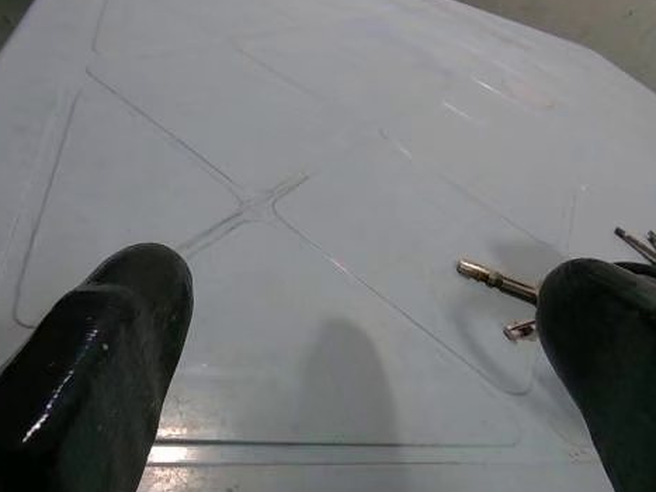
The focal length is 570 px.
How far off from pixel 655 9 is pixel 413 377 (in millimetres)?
1057

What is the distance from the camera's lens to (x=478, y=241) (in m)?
0.239

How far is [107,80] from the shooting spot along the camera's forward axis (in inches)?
9.64

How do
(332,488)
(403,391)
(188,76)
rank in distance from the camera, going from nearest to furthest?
1. (332,488)
2. (403,391)
3. (188,76)

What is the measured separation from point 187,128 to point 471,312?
0.438 feet

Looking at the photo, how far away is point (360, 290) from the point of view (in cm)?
18.3

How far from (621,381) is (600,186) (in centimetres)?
30.6

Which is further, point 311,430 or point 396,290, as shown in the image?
point 396,290

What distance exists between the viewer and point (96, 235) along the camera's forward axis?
0.161 metres

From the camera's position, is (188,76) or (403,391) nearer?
(403,391)

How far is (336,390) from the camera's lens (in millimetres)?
146

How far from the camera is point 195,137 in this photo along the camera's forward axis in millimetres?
230

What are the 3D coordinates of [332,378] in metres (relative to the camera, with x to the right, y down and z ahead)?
(0.001, 0.034, 0.148)

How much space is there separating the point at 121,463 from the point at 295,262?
0.114 meters

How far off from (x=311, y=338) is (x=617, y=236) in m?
0.207

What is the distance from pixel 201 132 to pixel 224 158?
2.0 centimetres

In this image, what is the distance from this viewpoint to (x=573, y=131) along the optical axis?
44.1 centimetres

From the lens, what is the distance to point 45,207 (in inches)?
6.44

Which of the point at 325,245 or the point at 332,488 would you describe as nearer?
the point at 332,488

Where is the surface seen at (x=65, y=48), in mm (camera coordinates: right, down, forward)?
(-120, -90, 257)

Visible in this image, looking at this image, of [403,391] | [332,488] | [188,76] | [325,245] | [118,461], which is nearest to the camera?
[118,461]

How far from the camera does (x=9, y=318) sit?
0.423 ft

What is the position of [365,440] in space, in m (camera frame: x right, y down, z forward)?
(0.009, 0.046, 0.136)
